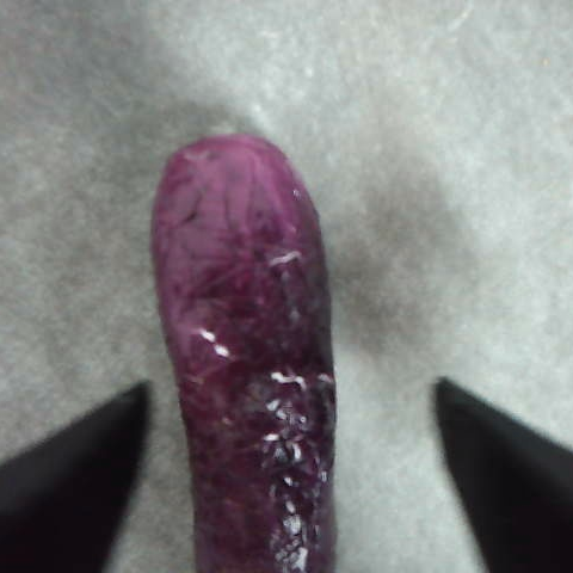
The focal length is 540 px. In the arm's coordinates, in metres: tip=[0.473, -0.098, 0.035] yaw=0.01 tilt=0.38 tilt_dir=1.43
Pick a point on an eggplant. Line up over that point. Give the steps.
Eggplant: at (248, 395)
Going straight down, the gripper lands at: (291, 397)
Offset right in the picture ≈ -0.010 m
Offset up in the picture ≈ 0.005 m
Picture right, in the arm's axes = (cos(yaw), sin(yaw)) = (cos(0.01), sin(0.01)) = (1.000, 0.010)
Picture up, in the arm's axes = (-sin(yaw), cos(yaw)) = (-0.010, 1.000)
Move = offset right · picture right + offset up · picture up = -0.010 · (1.000, 0.010) + 0.005 · (-0.010, 1.000) = (-0.010, 0.005) m
New position = tip + move = (0.473, -0.098) + (-0.010, 0.005) = (0.463, -0.093) m
Distance to move = √((-0.010)² + 0.005²) = 0.011 m
Lined up before moving (within 0.02 m)? 0.011 < 0.02, so yes
